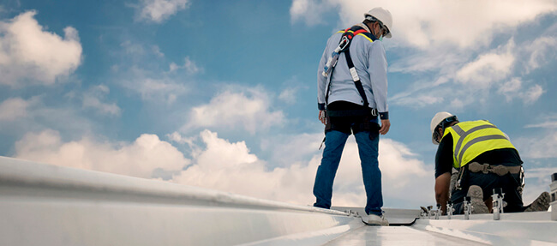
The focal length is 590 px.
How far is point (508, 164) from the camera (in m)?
4.832
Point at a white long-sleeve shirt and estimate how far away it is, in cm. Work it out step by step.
Location: (364, 69)
Endpoints: (327, 40), (387, 117)
Apparent span = sqrt((387 - 327)^2 + (117 - 40)^2) = 98 px
Physical span: about 80.6 cm
Distance = focal length * physical span / apparent span = 590 * 80.6 / 98 = 485.2 cm
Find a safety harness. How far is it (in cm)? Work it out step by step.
Location: (353, 74)
Endpoints: (320, 148), (350, 27)
Apparent span = sqrt((350 - 320)^2 + (148 - 27)^2) = 125 px
Physical span: about 104.9 cm
Distance = focal length * physical span / apparent span = 590 * 104.9 / 125 = 495.1 cm
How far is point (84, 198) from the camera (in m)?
1.915
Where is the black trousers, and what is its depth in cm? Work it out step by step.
Location: (488, 188)
Endpoints: (455, 189), (520, 192)
Apparent span = sqrt((520 - 455)^2 + (192 - 189)^2) = 65 px
Physical span: about 53.3 cm
Distance = focal length * physical span / apparent span = 590 * 53.3 / 65 = 483.8 cm
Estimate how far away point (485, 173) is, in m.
4.854
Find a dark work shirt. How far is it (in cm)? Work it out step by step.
Location: (481, 159)
Endpoints: (435, 156), (519, 157)
Apparent span = sqrt((519 - 435)^2 + (157 - 156)^2) = 84 px
Physical span: about 70.4 cm
Distance = focal length * physical span / apparent span = 590 * 70.4 / 84 = 494.5 cm
